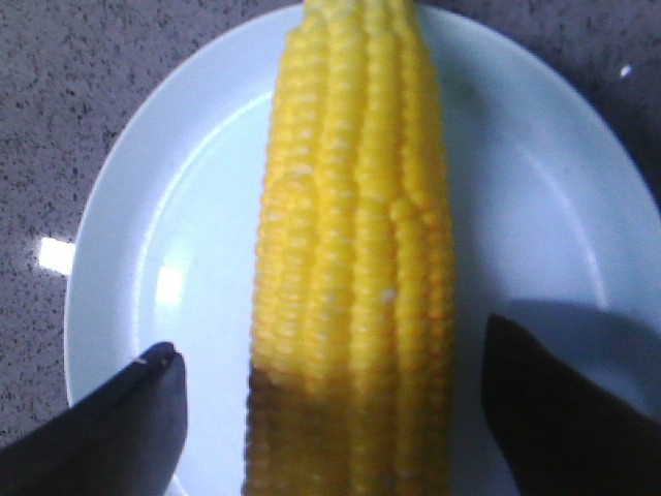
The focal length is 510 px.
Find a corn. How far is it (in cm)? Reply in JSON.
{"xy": [352, 348], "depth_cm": 9.8}
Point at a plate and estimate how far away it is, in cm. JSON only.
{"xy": [559, 226], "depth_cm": 11.9}
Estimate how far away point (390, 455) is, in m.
0.097
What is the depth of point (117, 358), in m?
0.182
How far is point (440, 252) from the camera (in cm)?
10.4
